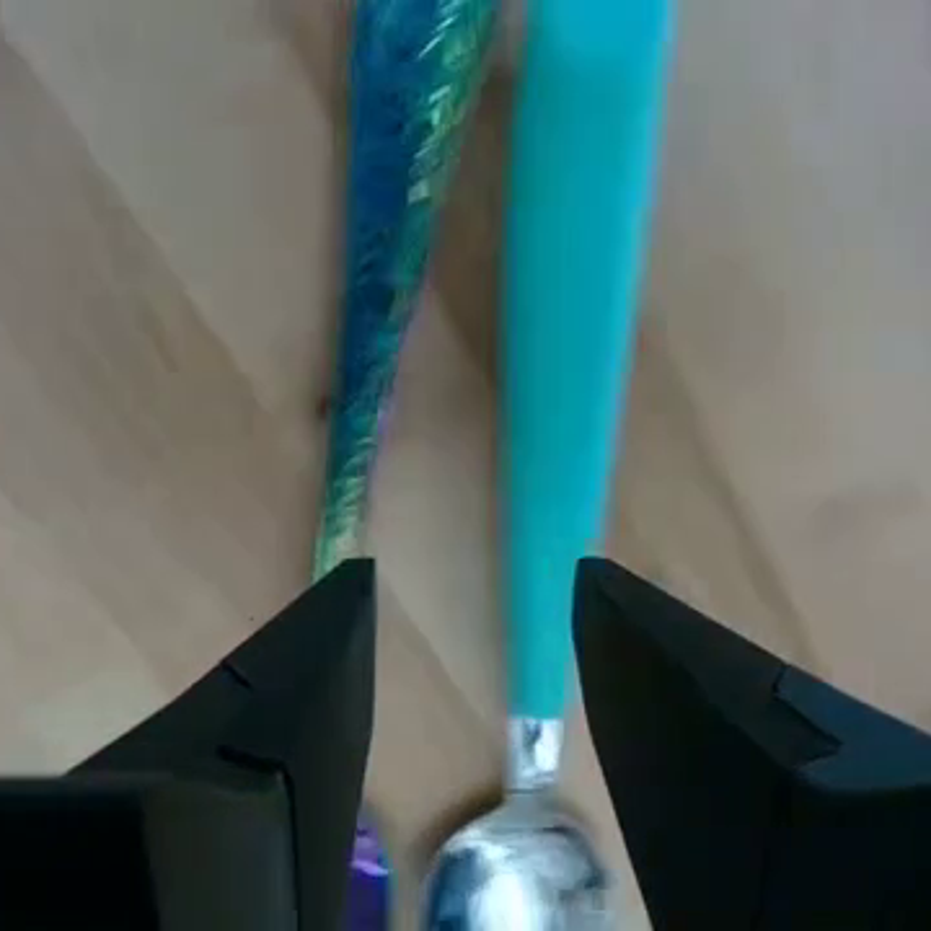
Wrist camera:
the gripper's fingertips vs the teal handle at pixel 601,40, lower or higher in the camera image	lower
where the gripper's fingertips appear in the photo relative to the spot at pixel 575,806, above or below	above
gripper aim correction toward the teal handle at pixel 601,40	1.3 centimeters right, 6.8 centimeters up
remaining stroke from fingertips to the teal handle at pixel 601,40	2.2 centimeters
